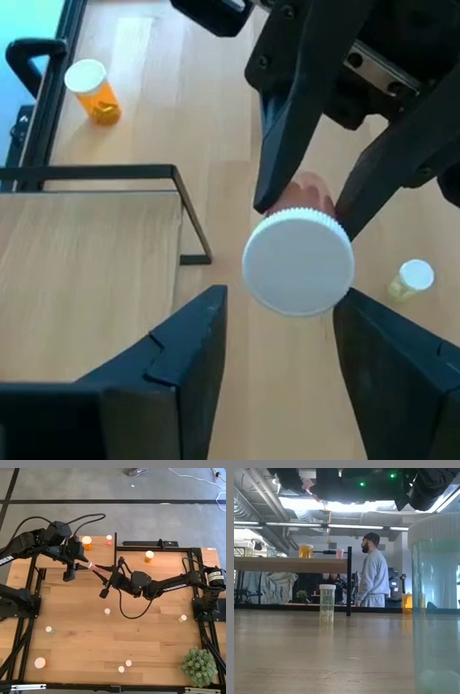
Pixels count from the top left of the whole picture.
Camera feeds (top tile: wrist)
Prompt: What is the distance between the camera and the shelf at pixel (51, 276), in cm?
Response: 28.9 cm.

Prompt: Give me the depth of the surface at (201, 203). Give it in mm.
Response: 471 mm.

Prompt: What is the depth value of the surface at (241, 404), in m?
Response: 0.381 m.

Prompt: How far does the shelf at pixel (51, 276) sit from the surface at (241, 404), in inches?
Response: 8.2 in.

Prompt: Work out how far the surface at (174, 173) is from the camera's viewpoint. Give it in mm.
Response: 277 mm.

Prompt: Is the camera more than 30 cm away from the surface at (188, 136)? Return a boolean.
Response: True

